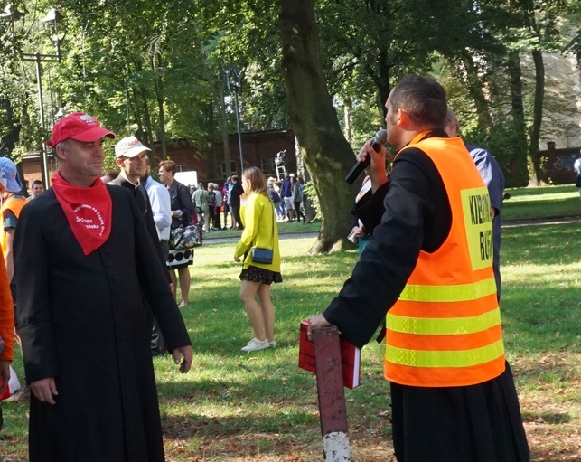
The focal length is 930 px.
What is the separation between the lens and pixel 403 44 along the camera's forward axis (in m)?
26.7

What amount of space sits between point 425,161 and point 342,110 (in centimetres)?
5810

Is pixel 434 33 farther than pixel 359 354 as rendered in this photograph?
Yes

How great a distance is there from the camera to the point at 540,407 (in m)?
6.90

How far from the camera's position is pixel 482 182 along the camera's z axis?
3.96 meters

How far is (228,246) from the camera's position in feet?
86.8

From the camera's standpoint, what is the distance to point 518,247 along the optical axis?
722 inches

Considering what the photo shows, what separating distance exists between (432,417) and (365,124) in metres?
38.9

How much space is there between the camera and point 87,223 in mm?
4319

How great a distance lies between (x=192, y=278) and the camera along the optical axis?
17.2 meters

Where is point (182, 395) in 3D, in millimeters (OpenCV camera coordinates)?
(-936, 1419, 8036)

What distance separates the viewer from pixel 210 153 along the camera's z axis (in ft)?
228

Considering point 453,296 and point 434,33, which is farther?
point 434,33

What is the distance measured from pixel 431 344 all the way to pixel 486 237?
0.54 metres

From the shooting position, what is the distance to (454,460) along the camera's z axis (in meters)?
3.58

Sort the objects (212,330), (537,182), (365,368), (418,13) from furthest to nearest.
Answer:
1. (537,182)
2. (418,13)
3. (212,330)
4. (365,368)

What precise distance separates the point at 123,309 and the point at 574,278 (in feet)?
32.2

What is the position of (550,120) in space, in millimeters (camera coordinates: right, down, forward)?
(15781, -6685, 56533)

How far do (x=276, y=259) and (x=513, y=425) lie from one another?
5971 millimetres

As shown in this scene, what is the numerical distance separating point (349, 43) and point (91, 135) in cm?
2237

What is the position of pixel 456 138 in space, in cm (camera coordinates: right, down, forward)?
(71, -39, 399)

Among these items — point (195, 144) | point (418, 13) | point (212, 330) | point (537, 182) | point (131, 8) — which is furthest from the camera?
point (195, 144)

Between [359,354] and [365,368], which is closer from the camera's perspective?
[359,354]
